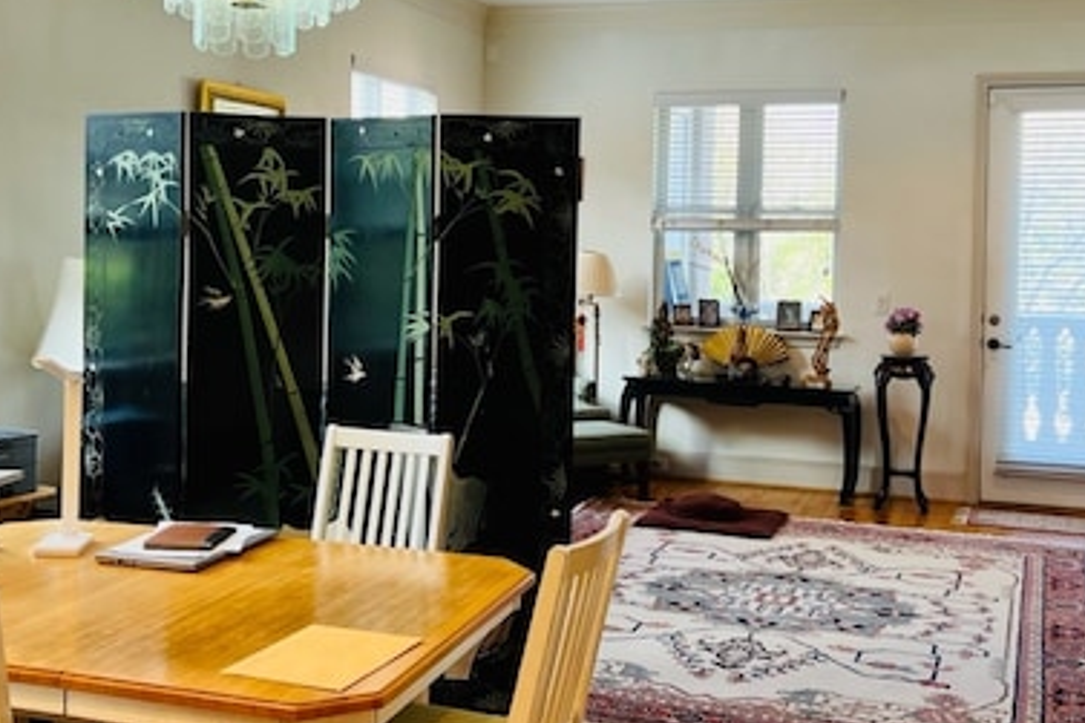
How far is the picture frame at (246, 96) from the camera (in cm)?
558.8
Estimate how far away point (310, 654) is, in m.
2.160
